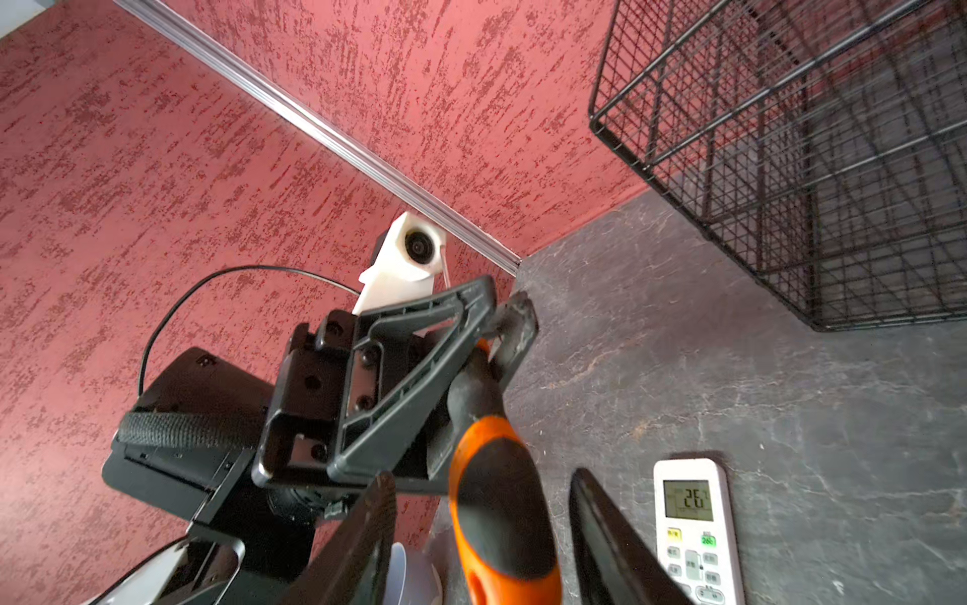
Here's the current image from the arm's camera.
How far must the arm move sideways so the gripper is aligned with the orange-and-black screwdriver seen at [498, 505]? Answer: Estimate: 6 mm right.
